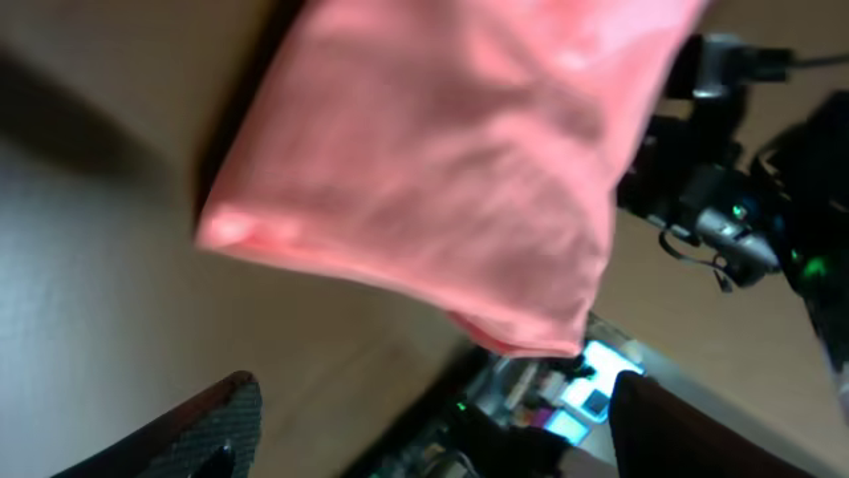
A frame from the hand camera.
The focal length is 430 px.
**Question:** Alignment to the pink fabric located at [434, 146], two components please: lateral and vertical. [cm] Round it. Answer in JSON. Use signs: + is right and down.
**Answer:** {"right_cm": 0, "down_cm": -4}

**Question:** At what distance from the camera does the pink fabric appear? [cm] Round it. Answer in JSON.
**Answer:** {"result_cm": 11}

